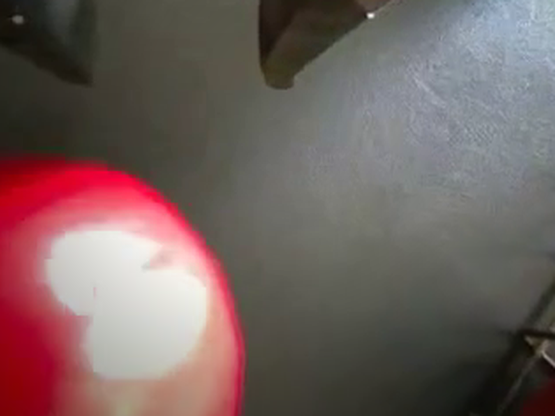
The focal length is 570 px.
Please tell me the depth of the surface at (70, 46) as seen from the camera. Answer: ~85 millimeters
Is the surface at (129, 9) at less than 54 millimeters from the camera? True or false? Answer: False
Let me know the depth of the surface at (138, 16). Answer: ~119 millimeters
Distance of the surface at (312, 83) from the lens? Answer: ~132 millimeters
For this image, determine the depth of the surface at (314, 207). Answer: ~131 millimeters
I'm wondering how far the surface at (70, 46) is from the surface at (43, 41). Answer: ~6 millimeters
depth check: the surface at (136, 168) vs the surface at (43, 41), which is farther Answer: The surface at (136, 168)
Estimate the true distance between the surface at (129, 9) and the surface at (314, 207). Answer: ~60 millimeters
